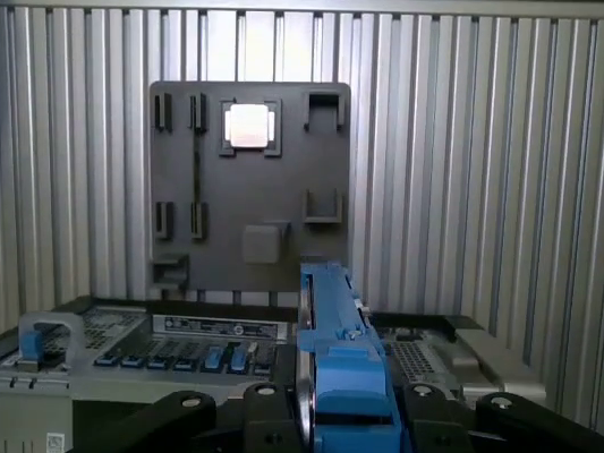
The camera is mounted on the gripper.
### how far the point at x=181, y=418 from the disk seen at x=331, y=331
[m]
Estimated: 0.059 m.

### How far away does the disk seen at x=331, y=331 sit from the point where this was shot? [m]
About 0.144 m.

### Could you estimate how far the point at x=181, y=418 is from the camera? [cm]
Looks like 9.9 cm.

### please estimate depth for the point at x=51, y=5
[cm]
Depth: 45.9 cm.

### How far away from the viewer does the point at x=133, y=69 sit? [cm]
Maybe 46.4 cm.

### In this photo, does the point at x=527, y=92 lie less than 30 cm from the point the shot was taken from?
No.

